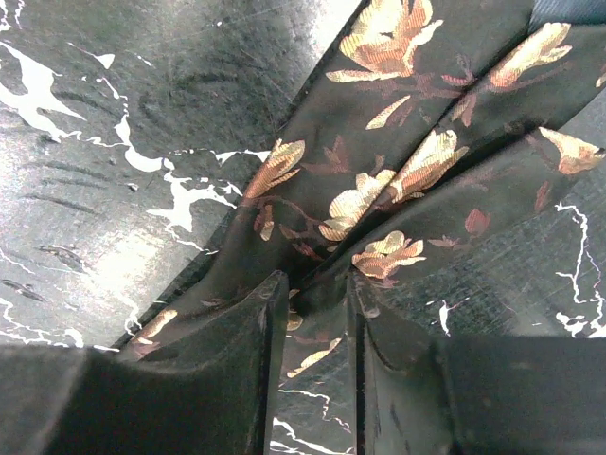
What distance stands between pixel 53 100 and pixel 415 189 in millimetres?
109

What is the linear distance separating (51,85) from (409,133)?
10.0 centimetres

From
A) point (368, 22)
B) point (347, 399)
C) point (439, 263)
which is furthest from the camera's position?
point (347, 399)

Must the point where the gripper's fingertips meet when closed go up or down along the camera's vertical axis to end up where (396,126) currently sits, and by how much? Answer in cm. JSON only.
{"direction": "up", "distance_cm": 5.1}

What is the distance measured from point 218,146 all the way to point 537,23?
0.100 m

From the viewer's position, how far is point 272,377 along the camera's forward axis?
11.2 centimetres

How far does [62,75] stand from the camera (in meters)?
0.109

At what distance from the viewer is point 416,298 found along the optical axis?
6.91 inches

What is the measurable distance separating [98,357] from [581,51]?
142 millimetres

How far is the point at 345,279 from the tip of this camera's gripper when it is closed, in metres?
0.013

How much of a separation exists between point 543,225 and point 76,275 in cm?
17.8

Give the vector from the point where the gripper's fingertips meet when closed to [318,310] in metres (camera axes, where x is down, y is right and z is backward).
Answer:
(0.014, 0.002, -0.014)

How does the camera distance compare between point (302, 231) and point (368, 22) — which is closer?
point (368, 22)

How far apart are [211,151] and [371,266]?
0.234ft

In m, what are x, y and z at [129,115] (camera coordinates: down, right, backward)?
(-0.031, -0.047, -0.117)

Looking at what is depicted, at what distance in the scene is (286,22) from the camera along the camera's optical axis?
0.108 m

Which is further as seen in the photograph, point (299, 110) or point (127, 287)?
point (127, 287)

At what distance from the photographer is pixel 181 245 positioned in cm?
14.4

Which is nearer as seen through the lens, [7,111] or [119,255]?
[7,111]

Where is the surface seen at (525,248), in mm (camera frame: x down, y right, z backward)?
(9, 95, -167)

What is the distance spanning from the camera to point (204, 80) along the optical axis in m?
0.114

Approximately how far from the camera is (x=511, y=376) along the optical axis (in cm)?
3.1

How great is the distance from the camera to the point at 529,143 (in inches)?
5.09

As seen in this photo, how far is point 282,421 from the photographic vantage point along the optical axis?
21.8 centimetres

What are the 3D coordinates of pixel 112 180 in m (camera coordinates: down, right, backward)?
(-0.014, -0.057, -0.128)

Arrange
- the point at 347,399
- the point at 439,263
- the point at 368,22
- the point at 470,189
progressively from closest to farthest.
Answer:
1. the point at 368,22
2. the point at 470,189
3. the point at 439,263
4. the point at 347,399

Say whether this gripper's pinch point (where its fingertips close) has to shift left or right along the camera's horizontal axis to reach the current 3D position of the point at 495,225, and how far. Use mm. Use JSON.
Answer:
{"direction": "right", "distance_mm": 67}
